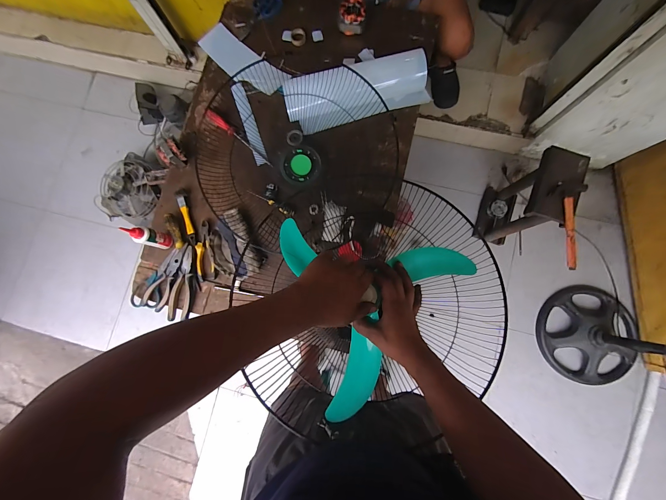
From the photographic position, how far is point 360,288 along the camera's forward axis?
0.436 m

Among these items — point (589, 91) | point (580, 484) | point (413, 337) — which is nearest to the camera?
point (413, 337)

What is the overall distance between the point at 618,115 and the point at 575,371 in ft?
3.596

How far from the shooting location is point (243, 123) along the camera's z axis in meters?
0.794

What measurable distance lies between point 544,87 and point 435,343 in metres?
1.424

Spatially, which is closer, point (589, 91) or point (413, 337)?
point (413, 337)

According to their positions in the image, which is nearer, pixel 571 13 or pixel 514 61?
pixel 571 13

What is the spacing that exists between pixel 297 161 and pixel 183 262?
15.91 inches

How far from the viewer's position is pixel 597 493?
1.232 meters

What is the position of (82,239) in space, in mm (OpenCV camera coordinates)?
(-1346, -54, 1518)

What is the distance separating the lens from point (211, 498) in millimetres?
1286

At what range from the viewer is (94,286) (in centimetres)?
142.7

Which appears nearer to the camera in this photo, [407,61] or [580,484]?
[407,61]

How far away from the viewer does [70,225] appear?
1529mm

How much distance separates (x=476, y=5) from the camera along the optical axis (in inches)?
52.05

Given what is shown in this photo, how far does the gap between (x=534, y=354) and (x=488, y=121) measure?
3.675 ft

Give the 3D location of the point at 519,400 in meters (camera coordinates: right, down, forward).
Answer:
(0.883, 0.708, 1.334)

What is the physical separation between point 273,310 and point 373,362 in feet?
0.732

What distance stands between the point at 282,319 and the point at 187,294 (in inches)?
19.78

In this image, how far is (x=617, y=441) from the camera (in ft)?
4.119

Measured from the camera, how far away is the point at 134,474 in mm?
1748

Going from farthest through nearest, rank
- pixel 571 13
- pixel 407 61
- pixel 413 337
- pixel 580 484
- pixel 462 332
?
pixel 580 484 > pixel 571 13 > pixel 407 61 > pixel 462 332 > pixel 413 337

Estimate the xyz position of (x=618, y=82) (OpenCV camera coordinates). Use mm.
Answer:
(945, -554, 936)
